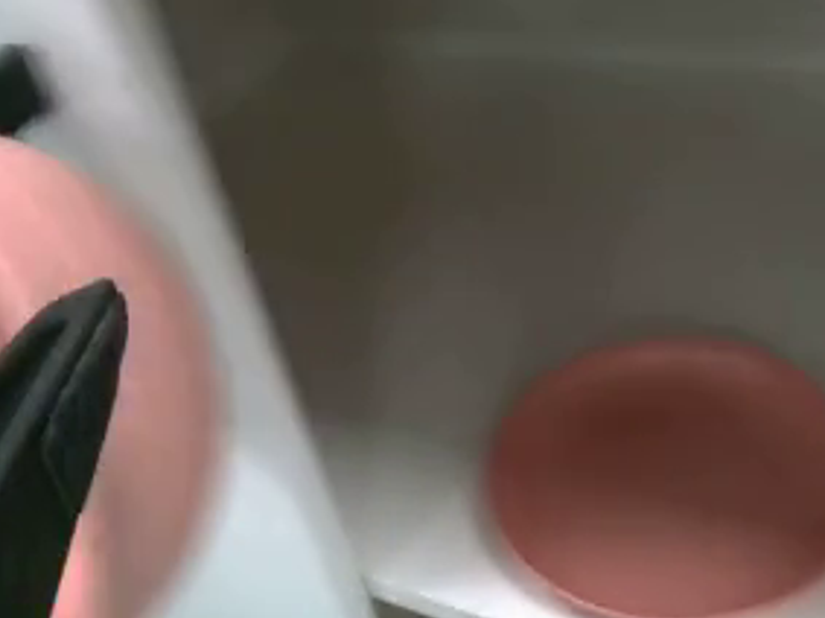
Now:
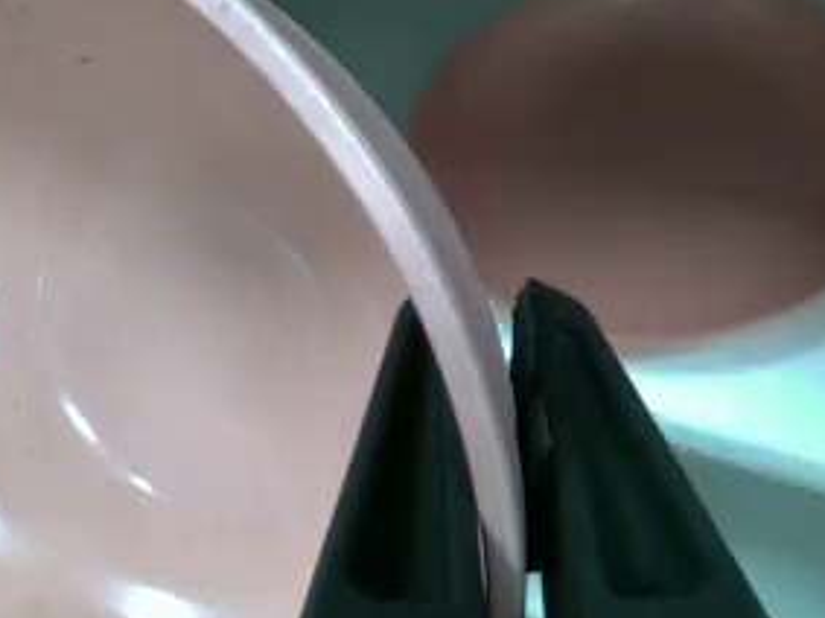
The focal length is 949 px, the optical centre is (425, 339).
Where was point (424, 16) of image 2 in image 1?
[500, 353]
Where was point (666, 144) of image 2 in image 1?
[681, 470]
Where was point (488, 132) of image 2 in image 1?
[547, 451]
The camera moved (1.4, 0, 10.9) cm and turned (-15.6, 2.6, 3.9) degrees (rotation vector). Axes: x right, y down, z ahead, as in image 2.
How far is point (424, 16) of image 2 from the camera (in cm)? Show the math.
Match in image 1: (500, 353)
Lens distortion: small
With the camera's turn undone = (500, 353) rotated by (15.6, -2.6, -3.9) degrees = (450, 86)
Shift in y = 86 - 16 = 70 px
Pixels from centre = 86 - 339 = -253 px
Depth = (focal length · move down - pixels from centre · move ahead) / shift = (949 · 0 - (-253) · 10.9) / 70 = (0 - (-2757.7)) / 70 = 2757.7 / 70 = 39.4 cm
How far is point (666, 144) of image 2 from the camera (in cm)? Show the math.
Match in image 1: (681, 470)
Lens distortion: small
With the camera's turn undone = (681, 470) rotated by (15.6, -2.6, -3.9) degrees = (635, 194)
Shift in y = 194 - 144 = 50 px
Pixels from centre = 194 - 339 = -145 px
Depth = (focal length · move down - pixels from centre · move ahead) / shift = (949 · 0 - (-145) · 10.9) / 50 = (0 - (-1580.5)) / 50 = 1580.5 / 50 = 31.6 cm
